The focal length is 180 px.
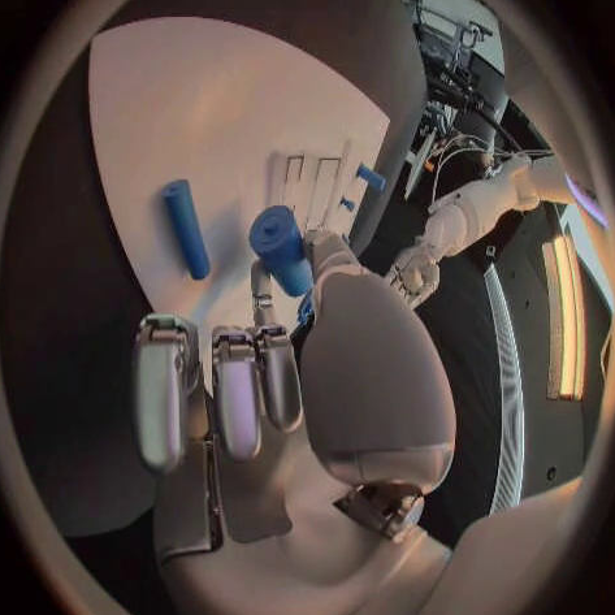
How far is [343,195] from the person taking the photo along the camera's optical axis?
244 mm

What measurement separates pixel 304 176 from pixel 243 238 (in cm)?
6.8

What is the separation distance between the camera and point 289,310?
0.32 m

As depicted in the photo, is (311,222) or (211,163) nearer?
(211,163)

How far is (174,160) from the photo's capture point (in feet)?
0.20

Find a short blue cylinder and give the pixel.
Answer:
(281, 251)

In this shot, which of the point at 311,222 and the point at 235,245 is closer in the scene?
the point at 235,245

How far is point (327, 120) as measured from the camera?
0.427 feet

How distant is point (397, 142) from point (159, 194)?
50.0 centimetres

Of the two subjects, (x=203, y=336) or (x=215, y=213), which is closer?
(x=215, y=213)

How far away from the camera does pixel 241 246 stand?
139mm

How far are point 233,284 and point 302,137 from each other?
0.402 feet

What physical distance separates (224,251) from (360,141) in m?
0.22

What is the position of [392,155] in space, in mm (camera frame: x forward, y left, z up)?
(355, -218, 311)

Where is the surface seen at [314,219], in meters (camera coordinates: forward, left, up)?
(0.184, -0.007, 0.078)

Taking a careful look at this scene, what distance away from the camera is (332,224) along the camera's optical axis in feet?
0.88

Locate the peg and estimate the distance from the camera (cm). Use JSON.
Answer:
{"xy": [187, 228], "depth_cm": 7.5}

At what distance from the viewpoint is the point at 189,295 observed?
115 millimetres

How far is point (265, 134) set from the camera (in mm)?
97
